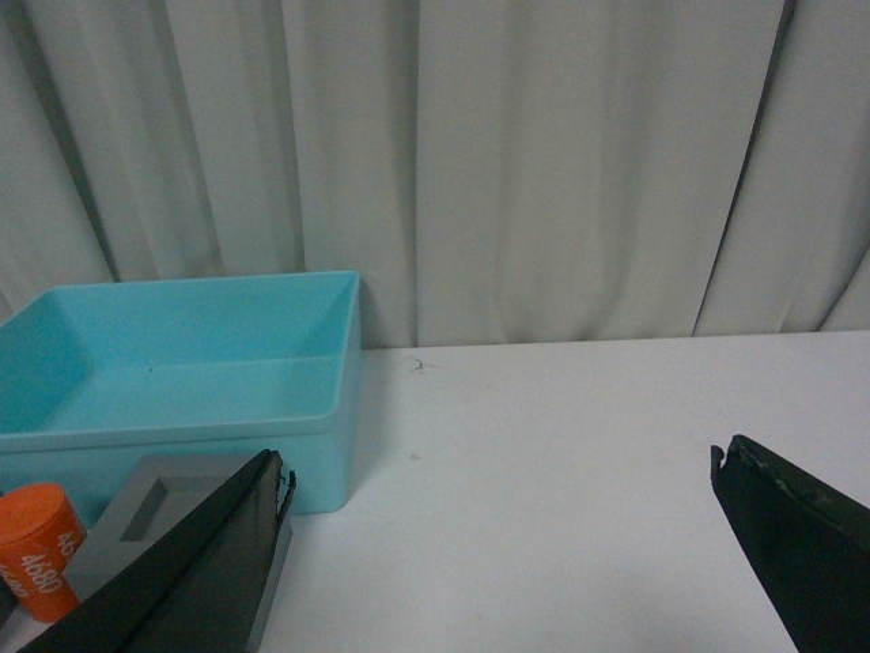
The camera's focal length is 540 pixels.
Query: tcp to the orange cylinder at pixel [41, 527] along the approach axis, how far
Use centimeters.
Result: Approx. 13.9 centimeters
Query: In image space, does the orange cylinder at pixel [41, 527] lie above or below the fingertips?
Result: Below
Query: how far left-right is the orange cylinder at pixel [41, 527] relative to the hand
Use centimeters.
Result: Left: 24.0 centimeters
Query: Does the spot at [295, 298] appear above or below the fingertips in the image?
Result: Above
